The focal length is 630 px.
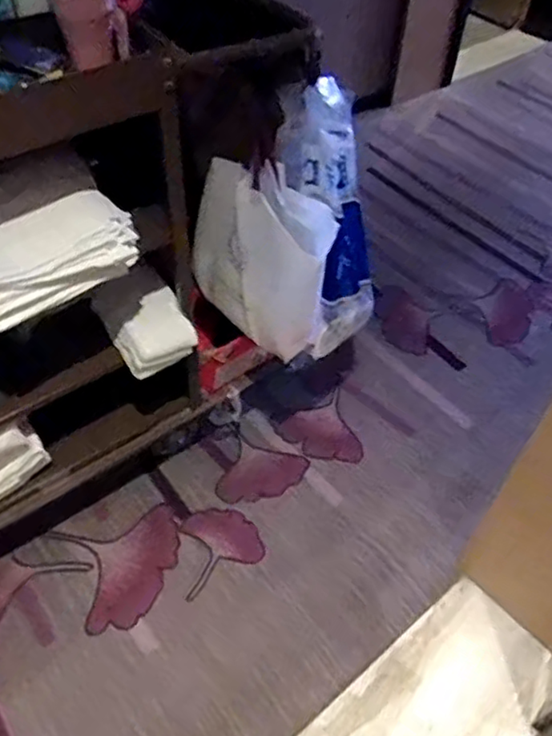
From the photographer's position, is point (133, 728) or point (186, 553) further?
point (186, 553)

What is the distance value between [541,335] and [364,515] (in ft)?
2.905

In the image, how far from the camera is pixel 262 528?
1559 millimetres

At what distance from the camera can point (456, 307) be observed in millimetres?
2091

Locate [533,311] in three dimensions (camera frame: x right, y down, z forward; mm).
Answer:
(846, -187, 2068)

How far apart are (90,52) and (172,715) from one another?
1242 mm

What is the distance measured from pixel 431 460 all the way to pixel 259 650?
2.152 feet

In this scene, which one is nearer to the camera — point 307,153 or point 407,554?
point 307,153

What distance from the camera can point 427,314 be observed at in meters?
2.061

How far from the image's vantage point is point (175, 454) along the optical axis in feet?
5.317

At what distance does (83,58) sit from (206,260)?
488mm

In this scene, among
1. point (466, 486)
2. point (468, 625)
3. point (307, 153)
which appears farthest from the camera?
point (466, 486)

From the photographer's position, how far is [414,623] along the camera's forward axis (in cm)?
144.4

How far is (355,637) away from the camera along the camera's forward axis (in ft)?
4.629

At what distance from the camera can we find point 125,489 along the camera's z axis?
1628 millimetres

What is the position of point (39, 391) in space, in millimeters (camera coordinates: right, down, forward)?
(-473, 45, 1257)

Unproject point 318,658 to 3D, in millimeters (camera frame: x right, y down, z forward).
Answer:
(89, 611, 1374)

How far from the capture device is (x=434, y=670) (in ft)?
4.590

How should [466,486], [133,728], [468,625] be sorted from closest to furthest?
[133,728], [468,625], [466,486]

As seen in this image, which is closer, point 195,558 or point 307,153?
point 307,153

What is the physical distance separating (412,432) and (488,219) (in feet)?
3.428

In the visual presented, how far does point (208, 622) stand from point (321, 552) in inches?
12.06

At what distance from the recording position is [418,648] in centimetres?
141.8
